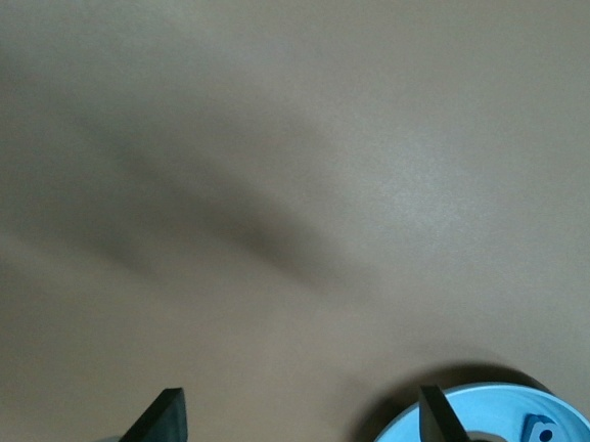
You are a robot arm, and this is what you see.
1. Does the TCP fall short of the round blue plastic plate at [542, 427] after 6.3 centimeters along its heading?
Yes
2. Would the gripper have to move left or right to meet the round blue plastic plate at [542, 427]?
right
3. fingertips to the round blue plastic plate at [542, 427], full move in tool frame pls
17.3 centimeters right / 9.2 centimeters down / 12.2 centimeters forward
